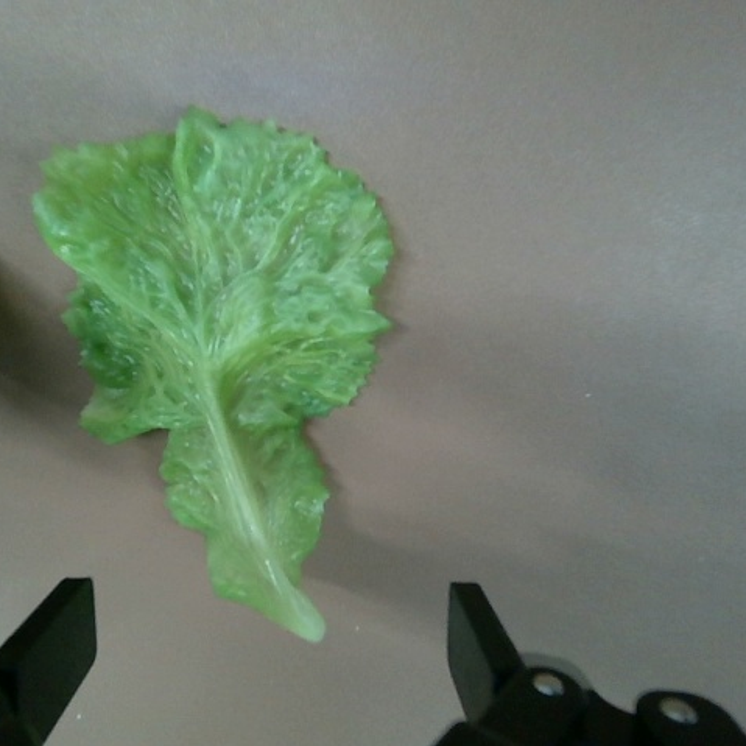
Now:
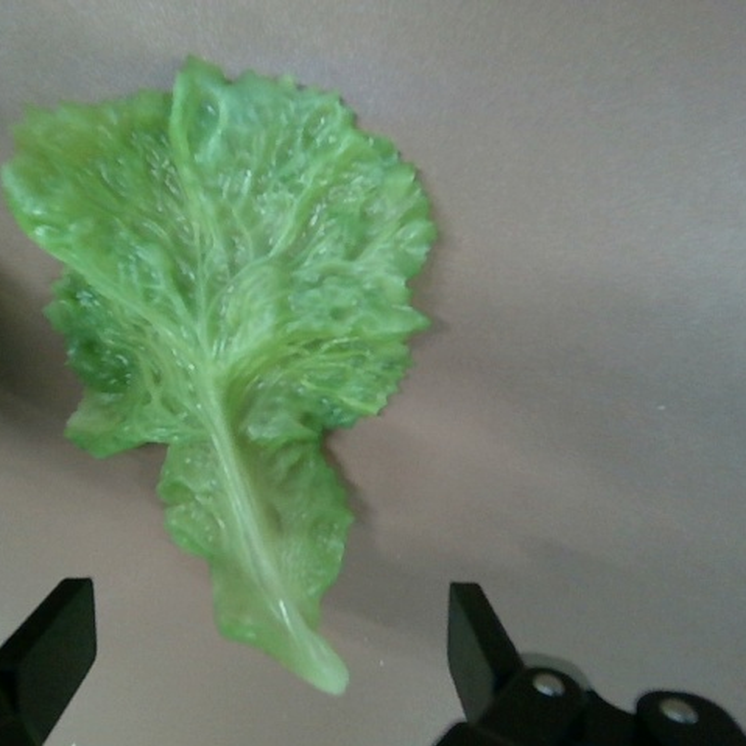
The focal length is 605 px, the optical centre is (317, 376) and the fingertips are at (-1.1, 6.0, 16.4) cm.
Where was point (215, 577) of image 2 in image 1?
[210, 545]
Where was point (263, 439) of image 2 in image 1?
[252, 425]
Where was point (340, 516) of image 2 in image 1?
[318, 492]
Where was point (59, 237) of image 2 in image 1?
[81, 254]
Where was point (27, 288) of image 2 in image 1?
[46, 298]
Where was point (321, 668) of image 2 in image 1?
[302, 618]
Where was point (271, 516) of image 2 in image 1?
[259, 490]
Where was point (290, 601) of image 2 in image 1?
[275, 561]
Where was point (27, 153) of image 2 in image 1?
[53, 184]
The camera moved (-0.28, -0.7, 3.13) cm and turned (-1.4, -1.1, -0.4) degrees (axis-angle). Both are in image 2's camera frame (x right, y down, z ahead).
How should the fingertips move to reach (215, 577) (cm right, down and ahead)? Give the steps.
Same point in image 1: (210, 545)
Lens distortion: small
Without the rotation = (210, 545) rotated by (1.4, 1.1, 0.4) degrees = (221, 528)
Shift in y = 528 - 577 = -49 px
Pixels from centre = 528 - 376 = 152 px
Depth = (focal length * move down - pixels from centre * move ahead) / shift = (605 * (-0.7) - 152 * 3.13) / (-49) = (-423.5 - 475.76) / (-49) = -899.26 / (-49) = 18.4 cm
Right of the camera = (x - centre x) * depth / focal length = (215 - 317) * 18.4 / 605 = -3.1 cm
Down from the camera = (y - centre y) * depth / focal length = (577 - 376) * 18.4 / 605 = 6.1 cm
Offset = (right, down, depth) - fingertips = (-3.1, 6.1, 18.4) - (-1.1, 6.0, 16.4) = (-2.0, 0.1, 2.0) cm
Between the fingers? no
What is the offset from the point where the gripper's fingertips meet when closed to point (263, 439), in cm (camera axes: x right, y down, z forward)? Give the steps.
Same point in image 1: (252, 425)
Lens distortion: small
Without the rotation = (252, 425) rotated by (1.4, 1.1, 0.4) degrees = (264, 410)
Shift in y = 410 - 439 = -29 px
Pixels from centre = 410 - 376 = 34 px
Depth = (focal length * move down - pixels from centre * move ahead) / shift = (605 * (-0.7) - 34 * 3.13) / (-29) = (-423.5 - 106.42) / (-29) = -529.92 / (-29) = 18.3 cm
Right of the camera = (x - centre x) * depth / focal length = (263 - 317) * 18.3 / 605 = -1.6 cm
Down from the camera = (y - centre y) * depth / focal length = (439 - 376) * 18.3 / 605 = 1.9 cm
Offset = (right, down, depth) - fingertips = (-1.6, 1.9, 18.3) - (-1.1, 6.0, 16.4) = (-0.5, -4.1, 1.9) cm
Between the fingers? no
